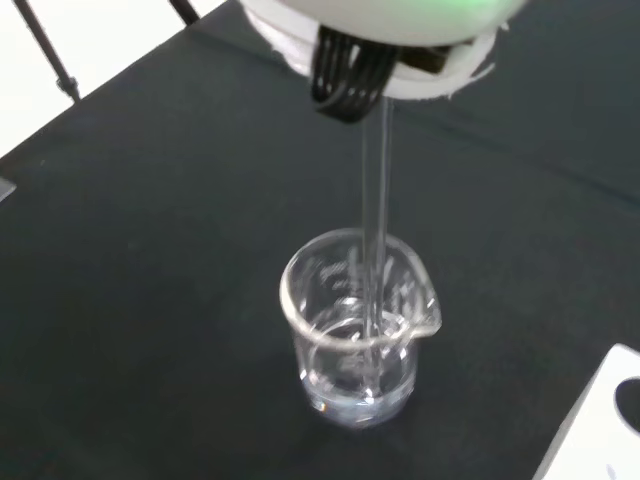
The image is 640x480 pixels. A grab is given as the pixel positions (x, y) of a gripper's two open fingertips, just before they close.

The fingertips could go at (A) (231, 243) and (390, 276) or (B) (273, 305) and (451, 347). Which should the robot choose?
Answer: B

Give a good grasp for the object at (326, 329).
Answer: [[268, 318], [451, 318]]

